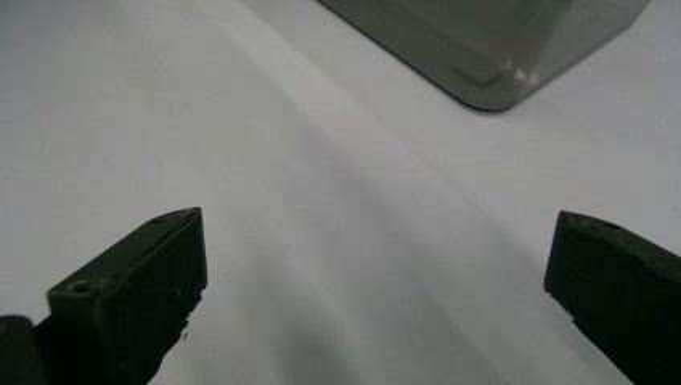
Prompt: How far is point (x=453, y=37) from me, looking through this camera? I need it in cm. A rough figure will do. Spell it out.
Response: twenty-one centimetres

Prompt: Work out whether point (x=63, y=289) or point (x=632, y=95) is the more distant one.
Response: point (x=632, y=95)

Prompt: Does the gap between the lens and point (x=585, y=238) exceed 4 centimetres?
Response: yes

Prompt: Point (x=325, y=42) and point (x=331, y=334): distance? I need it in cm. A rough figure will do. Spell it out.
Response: seventeen centimetres

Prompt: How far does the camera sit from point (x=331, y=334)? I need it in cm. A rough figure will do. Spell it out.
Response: twelve centimetres

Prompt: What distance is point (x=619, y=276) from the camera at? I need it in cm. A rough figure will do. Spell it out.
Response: six centimetres

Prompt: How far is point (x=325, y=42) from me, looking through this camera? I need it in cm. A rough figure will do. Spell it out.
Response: twenty-one centimetres

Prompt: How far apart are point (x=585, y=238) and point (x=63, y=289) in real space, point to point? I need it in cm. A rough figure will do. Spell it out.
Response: nine centimetres

